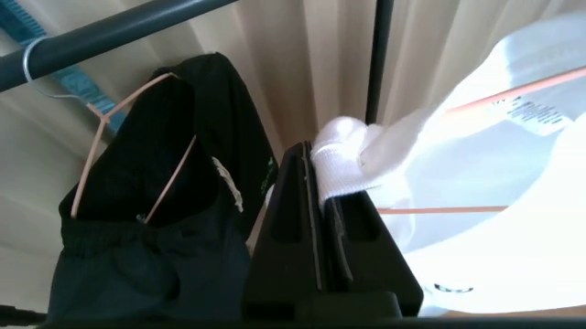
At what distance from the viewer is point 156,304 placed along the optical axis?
1.256ft

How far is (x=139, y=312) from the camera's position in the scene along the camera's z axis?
371mm

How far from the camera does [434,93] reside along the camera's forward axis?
92.3cm

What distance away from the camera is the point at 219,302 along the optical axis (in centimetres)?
51.9

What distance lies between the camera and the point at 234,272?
576mm

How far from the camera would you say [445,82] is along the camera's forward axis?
2.942ft

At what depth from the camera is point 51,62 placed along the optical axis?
0.25 m

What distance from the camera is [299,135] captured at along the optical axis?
2.775 feet

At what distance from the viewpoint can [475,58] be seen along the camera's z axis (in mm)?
856
